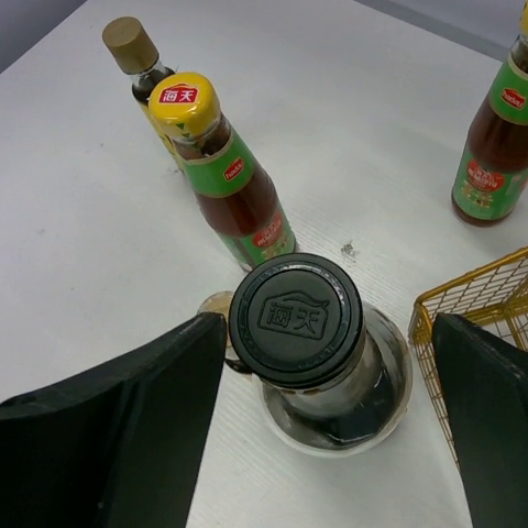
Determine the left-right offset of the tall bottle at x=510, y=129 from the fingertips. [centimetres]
11 centimetres to the right, approximately.
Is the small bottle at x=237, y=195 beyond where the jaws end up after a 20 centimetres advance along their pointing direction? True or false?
False.
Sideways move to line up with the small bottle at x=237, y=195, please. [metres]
Probably 0.06 metres to the left.
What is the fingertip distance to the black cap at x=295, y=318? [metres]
That's about 0.05 metres.
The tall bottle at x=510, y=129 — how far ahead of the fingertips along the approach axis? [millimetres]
Estimated 150 millimetres.
